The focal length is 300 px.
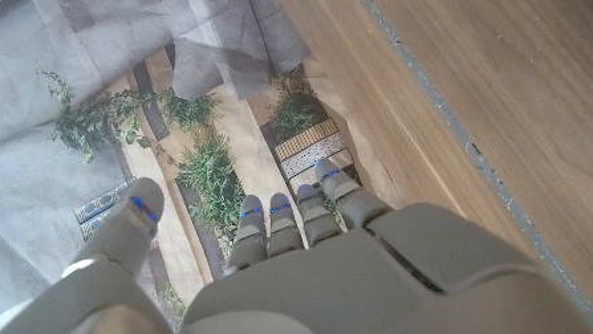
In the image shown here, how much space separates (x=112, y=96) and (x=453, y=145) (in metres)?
0.614

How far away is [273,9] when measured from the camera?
0.599m

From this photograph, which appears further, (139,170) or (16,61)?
(16,61)

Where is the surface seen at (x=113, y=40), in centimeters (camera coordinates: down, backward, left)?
(-25.2, -62.2, 39.9)

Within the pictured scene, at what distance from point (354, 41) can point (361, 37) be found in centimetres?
2.2

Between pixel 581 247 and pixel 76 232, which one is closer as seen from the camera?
pixel 581 247

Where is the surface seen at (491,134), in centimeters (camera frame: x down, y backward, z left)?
(-2.2, -24.2, -14.8)

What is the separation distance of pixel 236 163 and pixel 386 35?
327 mm

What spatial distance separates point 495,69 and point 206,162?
1.482ft

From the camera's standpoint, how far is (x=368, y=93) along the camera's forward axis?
16.71 inches

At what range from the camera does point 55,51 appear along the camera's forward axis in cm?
61.9

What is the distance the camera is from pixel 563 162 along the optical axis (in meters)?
0.196

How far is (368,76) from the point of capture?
39.5cm

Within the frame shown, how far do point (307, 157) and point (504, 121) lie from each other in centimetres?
34.0

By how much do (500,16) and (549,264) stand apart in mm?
198

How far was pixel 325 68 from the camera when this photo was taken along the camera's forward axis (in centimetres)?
54.6

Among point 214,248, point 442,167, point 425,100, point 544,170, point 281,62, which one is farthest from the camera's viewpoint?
point 281,62

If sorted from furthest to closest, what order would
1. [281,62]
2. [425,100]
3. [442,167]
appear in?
[281,62]
[442,167]
[425,100]

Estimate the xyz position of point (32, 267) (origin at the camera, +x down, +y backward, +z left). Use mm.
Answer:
(182, -540, 523)

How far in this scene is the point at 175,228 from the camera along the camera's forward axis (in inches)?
20.92

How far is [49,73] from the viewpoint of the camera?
2.044ft

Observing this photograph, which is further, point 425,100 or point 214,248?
point 214,248

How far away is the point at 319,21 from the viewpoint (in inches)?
17.71
